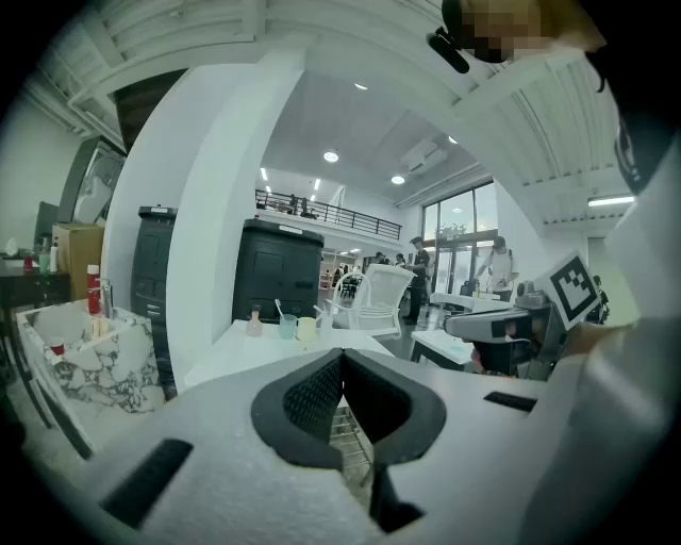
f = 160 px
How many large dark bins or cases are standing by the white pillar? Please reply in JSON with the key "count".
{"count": 2}
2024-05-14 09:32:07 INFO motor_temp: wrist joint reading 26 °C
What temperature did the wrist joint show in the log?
26 °C
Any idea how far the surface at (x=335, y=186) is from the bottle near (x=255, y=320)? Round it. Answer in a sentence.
The vector from the surface at (x=335, y=186) to the bottle near (x=255, y=320) has a length of 6.8 m.
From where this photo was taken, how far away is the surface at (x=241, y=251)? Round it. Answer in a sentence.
The distance between the lens and the surface at (x=241, y=251) is 0.8 m.
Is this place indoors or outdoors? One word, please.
Indoors
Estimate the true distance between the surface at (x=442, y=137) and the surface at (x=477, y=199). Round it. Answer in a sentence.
The distance of the surface at (x=442, y=137) from the surface at (x=477, y=199) is about 2.3 m.
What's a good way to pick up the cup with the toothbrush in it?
Grip its sides gently and keep it upright.
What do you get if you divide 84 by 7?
It's 12.
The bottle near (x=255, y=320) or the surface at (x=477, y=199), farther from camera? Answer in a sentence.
Of the bottle near (x=255, y=320) and the surface at (x=477, y=199), the more distant from the viewpoint is the surface at (x=477, y=199).
